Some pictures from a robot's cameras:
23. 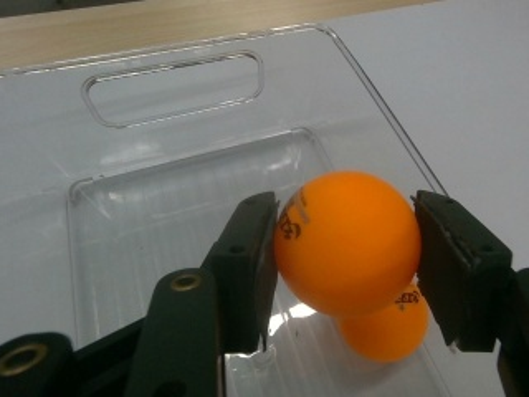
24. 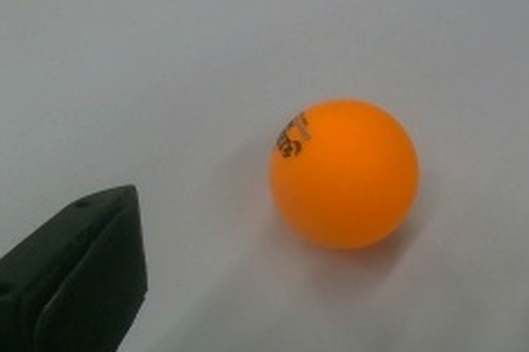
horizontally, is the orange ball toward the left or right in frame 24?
right
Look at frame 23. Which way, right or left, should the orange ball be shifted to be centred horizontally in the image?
left
